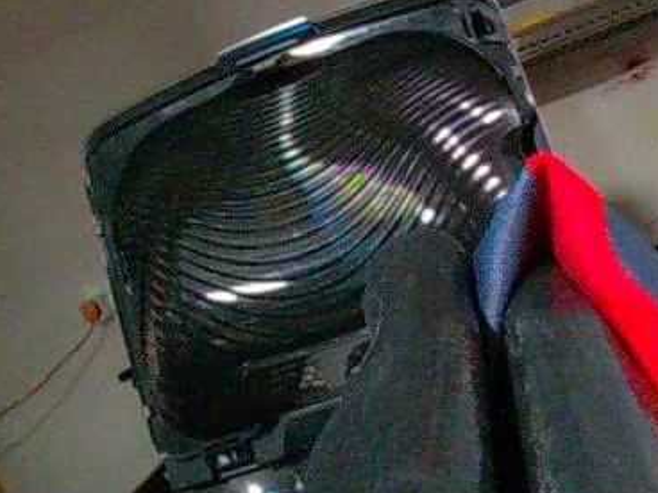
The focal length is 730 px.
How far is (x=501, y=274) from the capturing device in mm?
80

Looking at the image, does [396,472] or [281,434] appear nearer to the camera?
[396,472]

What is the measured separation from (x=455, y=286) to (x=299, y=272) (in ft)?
2.14

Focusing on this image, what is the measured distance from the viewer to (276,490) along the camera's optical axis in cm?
74.8

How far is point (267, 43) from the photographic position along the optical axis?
71.7cm

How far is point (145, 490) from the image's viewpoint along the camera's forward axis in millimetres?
727

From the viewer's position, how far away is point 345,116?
0.71 meters

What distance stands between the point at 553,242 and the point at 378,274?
2.2 cm

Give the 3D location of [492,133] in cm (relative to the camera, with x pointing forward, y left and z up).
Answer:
(69.2, -16.1, 11.2)

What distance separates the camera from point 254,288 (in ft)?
2.43

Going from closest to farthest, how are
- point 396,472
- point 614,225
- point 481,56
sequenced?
point 396,472
point 614,225
point 481,56

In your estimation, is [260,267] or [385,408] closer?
[385,408]

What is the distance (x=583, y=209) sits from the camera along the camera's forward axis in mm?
86

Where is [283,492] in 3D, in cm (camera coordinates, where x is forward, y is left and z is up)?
(74.7, 4.4, -24.7)

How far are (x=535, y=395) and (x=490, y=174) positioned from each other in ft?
2.12

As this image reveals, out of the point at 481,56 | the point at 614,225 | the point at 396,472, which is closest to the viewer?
the point at 396,472

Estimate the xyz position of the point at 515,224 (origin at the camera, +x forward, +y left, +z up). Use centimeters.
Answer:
(8.4, -2.2, 0.3)

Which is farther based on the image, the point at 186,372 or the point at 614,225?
the point at 186,372

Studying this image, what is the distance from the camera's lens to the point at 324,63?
2.338ft

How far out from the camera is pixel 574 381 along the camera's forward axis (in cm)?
6.4

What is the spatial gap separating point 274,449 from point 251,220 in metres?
0.23

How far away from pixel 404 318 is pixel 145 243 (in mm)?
730
